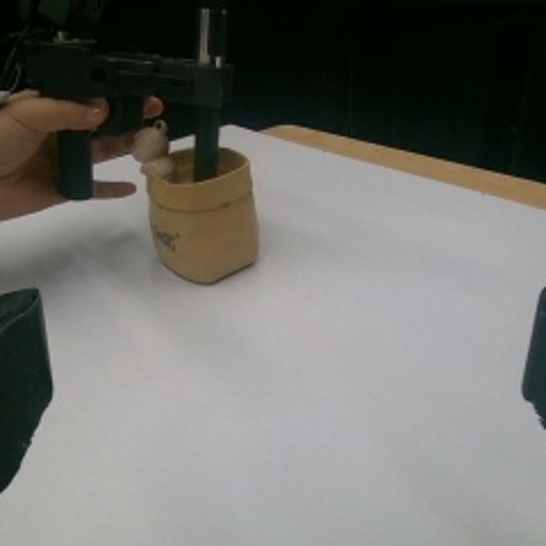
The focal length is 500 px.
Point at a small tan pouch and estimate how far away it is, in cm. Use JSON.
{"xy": [203, 210], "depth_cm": 32.5}
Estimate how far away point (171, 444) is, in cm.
23.5
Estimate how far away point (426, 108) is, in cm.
152.0
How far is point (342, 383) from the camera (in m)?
0.259
